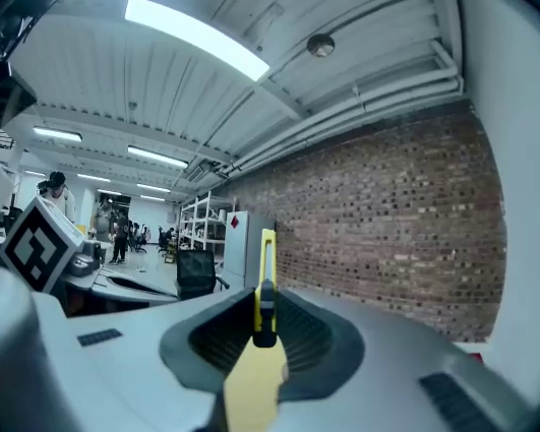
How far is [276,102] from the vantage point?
144.0 cm

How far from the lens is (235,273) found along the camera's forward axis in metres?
1.909

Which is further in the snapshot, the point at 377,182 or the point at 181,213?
the point at 181,213

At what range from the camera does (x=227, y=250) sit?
2090 millimetres

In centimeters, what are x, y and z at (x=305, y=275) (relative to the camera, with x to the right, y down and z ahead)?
(44.5, 75.1, 182.9)

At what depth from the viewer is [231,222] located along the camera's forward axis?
208.8 centimetres

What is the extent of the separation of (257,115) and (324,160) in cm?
111.3

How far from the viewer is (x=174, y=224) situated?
4959 mm

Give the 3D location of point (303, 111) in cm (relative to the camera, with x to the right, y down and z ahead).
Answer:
(43.0, -132.8, 169.1)

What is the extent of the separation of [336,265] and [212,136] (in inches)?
108.10

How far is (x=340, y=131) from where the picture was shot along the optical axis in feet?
5.369

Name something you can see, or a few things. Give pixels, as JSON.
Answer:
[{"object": "utility knife", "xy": [263, 293]}]

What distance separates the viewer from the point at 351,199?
152.7cm

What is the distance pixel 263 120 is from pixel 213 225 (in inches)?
111.08

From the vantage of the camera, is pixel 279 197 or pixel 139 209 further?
pixel 139 209

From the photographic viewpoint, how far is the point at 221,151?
9.471 ft

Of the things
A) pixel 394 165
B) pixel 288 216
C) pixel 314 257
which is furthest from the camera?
pixel 288 216

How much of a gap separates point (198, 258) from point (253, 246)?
0.697 metres
